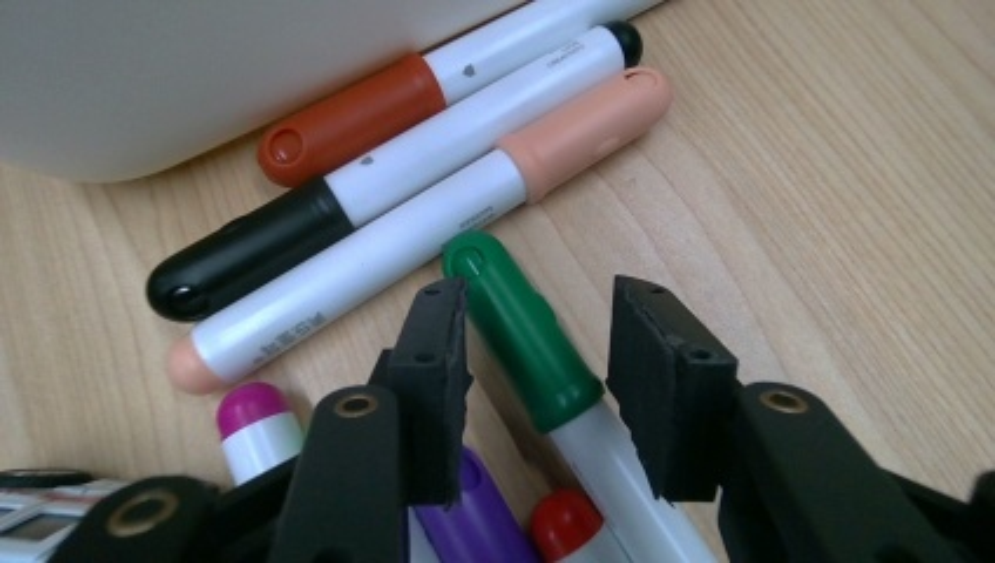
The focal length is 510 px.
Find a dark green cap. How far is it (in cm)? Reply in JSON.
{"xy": [557, 385], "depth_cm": 10.5}
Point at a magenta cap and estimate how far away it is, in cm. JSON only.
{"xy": [254, 402], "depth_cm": 10.7}
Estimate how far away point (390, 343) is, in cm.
12.2
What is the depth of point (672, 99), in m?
0.130
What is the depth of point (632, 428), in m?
0.087
